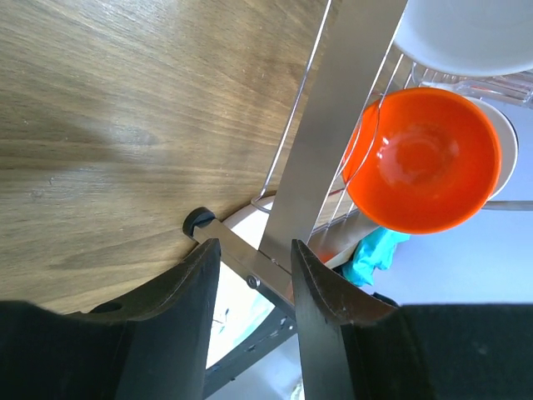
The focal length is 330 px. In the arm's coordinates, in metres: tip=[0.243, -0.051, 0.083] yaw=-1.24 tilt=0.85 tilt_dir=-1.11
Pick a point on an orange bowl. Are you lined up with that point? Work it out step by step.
Orange bowl: pixel (428, 174)
Where the gripper would land, going straight down: (160, 178)
Offset right in the image ≈ 0.172 m
Offset up in the image ≈ -0.048 m
Image right, in the arm's axes = (cos(yaw), sin(yaw)) = (cos(-1.24), sin(-1.24)) = (0.325, -0.946)
Image up, in the arm's axes = (-sin(yaw), cos(yaw)) = (0.946, 0.325)
Move = offset right * image right + offset up * image up = 0.172 * (0.325, -0.946) + (-0.048) * (0.946, 0.325) = (0.010, -0.178) m
New position = tip + move = (0.243, -0.051) + (0.010, -0.178) = (0.253, -0.229) m
Distance to move = sqrt(0.010^2 + (-0.178)^2) = 0.178 m
Lined up (within 0.02 m)? 0.178 >= 0.02, so no
